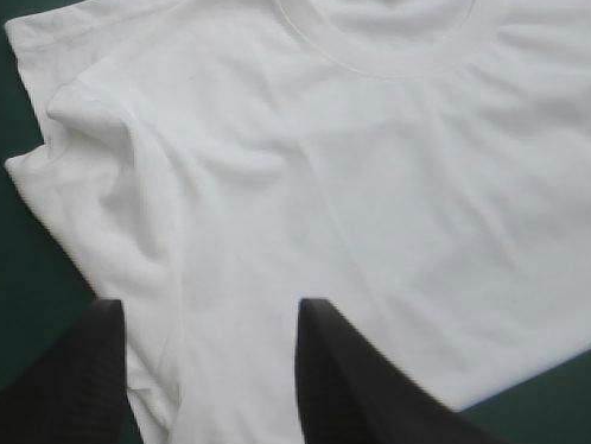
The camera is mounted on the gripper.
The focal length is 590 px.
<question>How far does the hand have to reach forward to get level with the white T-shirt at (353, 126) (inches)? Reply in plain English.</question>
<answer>The axial distance from the jaws to the white T-shirt at (353, 126) is 10.8 inches.</answer>
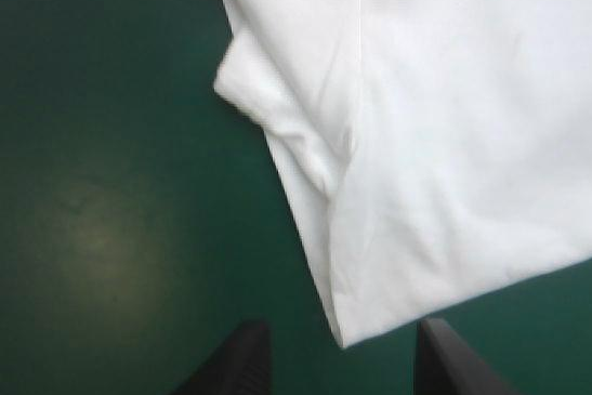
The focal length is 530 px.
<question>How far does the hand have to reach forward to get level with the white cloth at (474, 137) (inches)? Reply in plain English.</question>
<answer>The axial distance from the jaws to the white cloth at (474, 137) is 4.0 inches.</answer>
